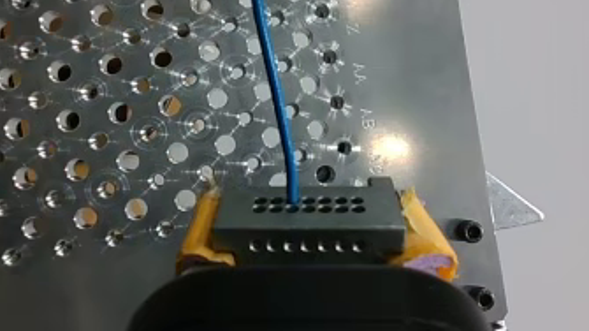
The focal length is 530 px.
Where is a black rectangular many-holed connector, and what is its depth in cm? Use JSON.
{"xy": [343, 228], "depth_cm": 11.1}
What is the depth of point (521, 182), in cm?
25.8
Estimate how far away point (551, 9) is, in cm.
26.3
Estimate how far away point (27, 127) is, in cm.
21.2
